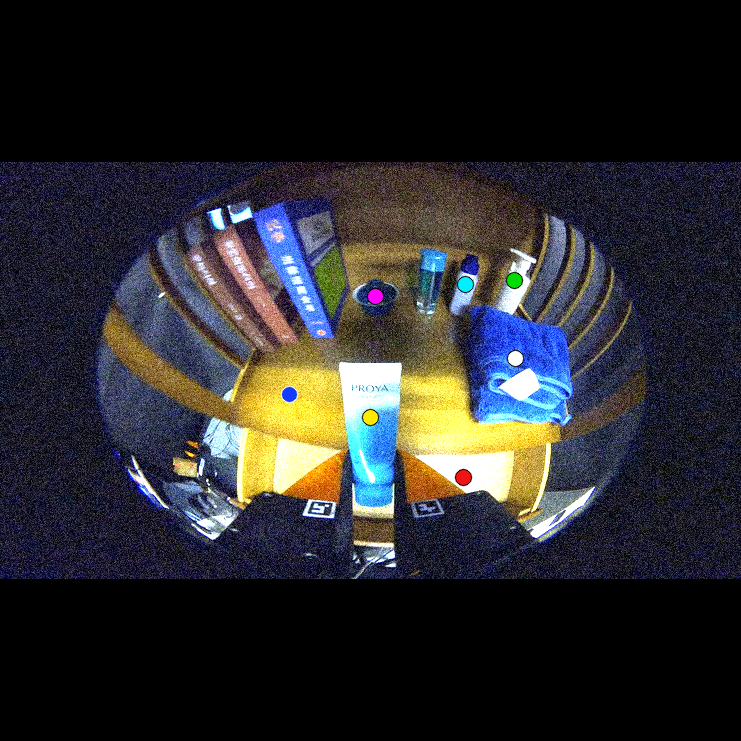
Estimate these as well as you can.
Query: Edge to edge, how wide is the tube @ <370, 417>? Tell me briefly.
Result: Something like 3.0cm.
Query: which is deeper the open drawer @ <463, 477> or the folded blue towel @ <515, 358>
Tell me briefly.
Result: the open drawer
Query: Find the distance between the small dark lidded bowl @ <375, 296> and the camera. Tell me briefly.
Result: Roughly 28.3cm.
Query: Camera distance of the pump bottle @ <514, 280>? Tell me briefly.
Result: Looks like 20.1cm.
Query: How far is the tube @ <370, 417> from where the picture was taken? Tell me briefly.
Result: I'd estimate 10.6cm.
